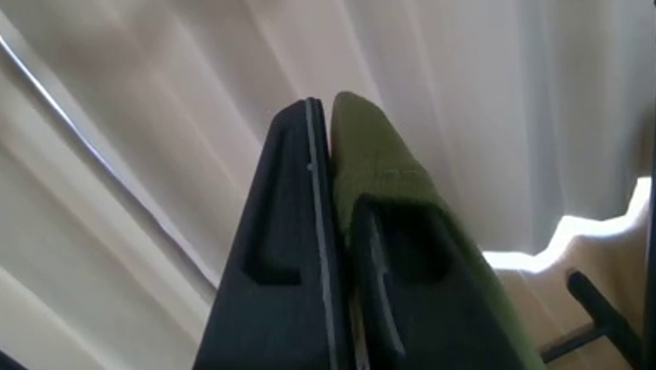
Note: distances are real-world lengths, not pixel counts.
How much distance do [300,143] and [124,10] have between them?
473mm

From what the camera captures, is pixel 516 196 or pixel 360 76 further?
pixel 516 196

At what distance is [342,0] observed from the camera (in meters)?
0.617

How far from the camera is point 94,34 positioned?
54.4cm

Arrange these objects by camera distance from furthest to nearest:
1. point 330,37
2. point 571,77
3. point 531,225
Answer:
point 531,225
point 571,77
point 330,37

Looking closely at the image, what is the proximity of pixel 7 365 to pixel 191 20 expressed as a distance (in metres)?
0.401

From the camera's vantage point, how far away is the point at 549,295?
1181 mm

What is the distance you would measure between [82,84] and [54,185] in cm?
16.2

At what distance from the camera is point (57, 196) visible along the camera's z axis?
67.8 centimetres

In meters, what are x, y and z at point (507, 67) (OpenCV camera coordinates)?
(0.244, -0.161, 0.754)

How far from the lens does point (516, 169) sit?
0.894 meters

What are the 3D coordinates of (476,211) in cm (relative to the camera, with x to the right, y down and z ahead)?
(24.2, 4.2, 92.9)

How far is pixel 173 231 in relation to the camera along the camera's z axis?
76.1cm

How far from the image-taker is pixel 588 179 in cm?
94.8

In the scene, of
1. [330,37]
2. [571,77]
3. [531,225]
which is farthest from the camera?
[531,225]

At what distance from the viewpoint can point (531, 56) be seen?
0.750 meters

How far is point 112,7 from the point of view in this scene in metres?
0.537

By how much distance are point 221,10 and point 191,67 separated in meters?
0.077

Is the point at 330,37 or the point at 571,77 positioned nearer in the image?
the point at 330,37

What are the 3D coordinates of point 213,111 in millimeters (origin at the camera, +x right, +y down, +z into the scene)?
(-142, -91, 656)

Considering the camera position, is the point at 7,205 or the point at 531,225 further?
the point at 531,225

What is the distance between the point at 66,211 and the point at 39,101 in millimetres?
166

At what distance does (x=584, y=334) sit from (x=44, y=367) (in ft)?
3.271
